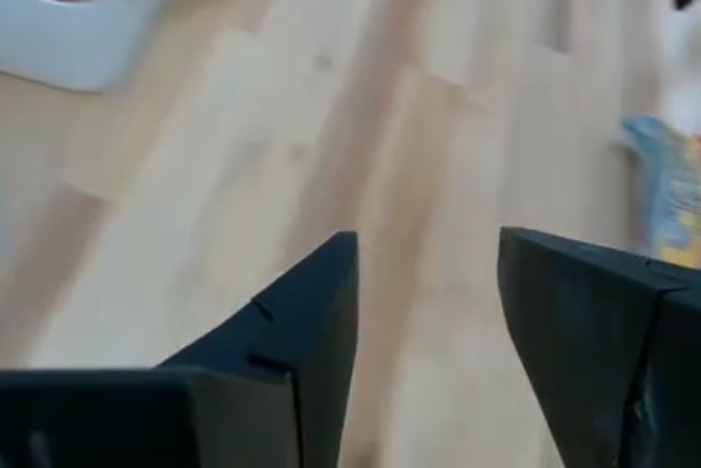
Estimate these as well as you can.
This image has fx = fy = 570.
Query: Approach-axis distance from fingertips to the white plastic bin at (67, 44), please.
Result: 8.1 in
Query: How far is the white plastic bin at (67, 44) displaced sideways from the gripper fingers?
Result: left by 6.9 in
